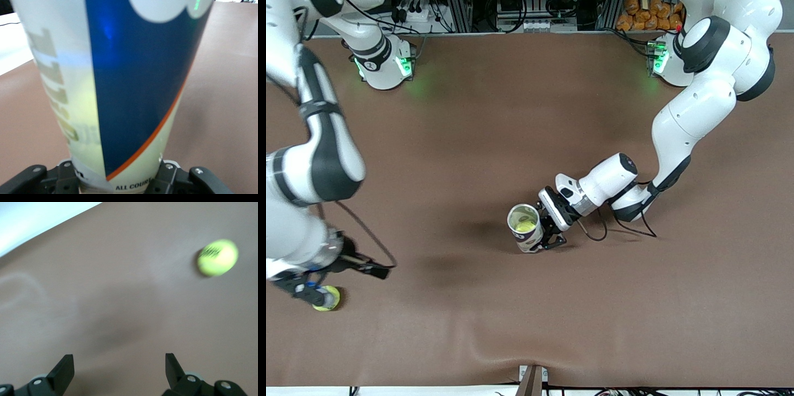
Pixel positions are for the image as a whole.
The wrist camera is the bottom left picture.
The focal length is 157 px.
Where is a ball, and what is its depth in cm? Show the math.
Location: (217, 257)
Edges: (210, 243), (225, 273)
Span in the image = √((225 − 210)² + (273 − 243)²) = 34 px
Actual span ≈ 6.8 cm
Depth = focal length × actual span / span in the image = 157 × 6.8 / 34 = 31.4 cm
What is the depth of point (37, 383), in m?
0.102
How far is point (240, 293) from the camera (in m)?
0.358
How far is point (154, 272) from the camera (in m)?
0.371
